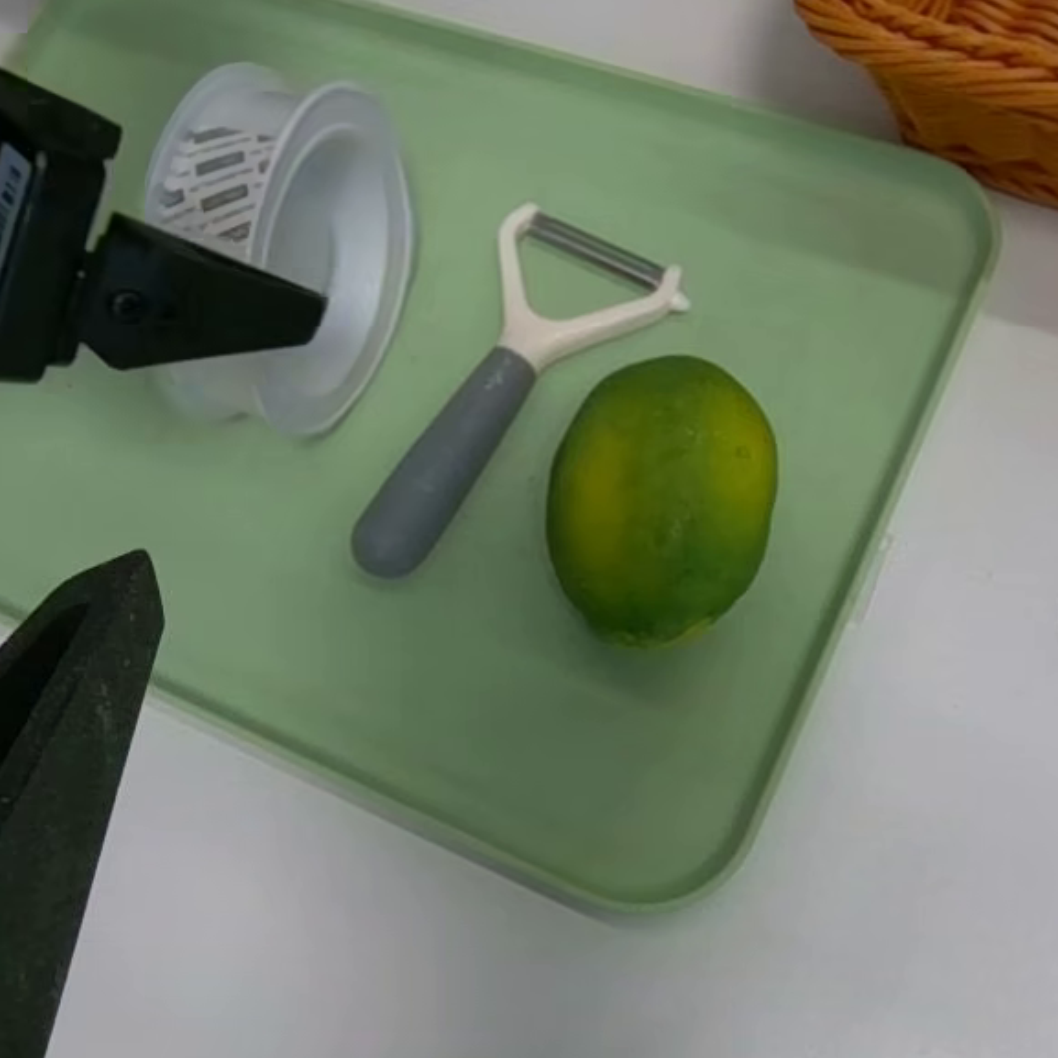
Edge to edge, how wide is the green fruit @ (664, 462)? 6.0cm
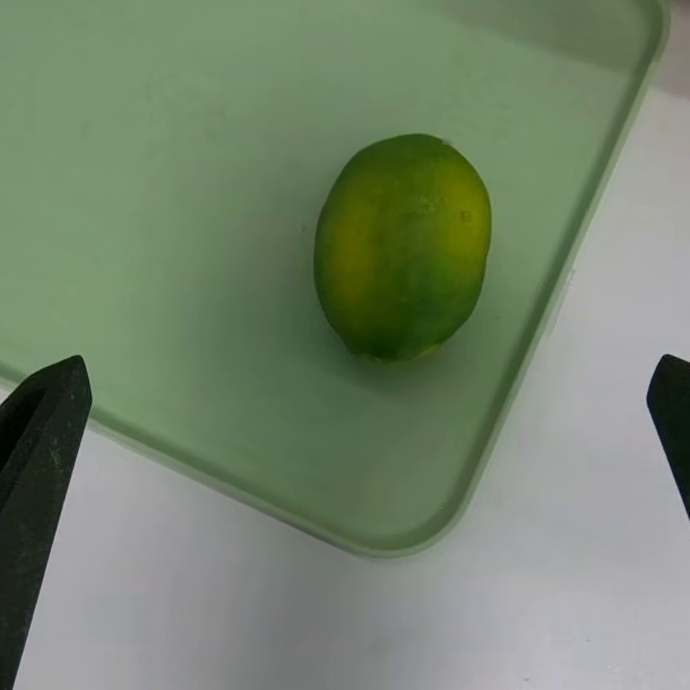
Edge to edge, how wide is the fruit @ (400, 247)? 6.1cm
